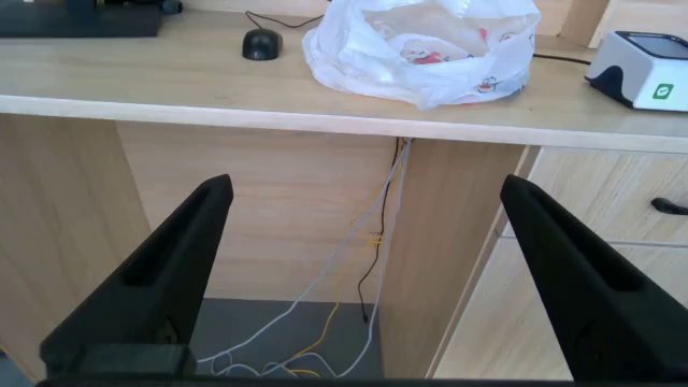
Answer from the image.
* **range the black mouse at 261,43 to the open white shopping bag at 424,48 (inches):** 9
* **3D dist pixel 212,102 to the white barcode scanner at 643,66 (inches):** 20
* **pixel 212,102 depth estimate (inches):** 15
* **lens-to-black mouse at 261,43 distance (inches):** 18
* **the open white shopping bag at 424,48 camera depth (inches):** 18
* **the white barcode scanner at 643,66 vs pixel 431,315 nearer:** white barcode scanner at 643,66
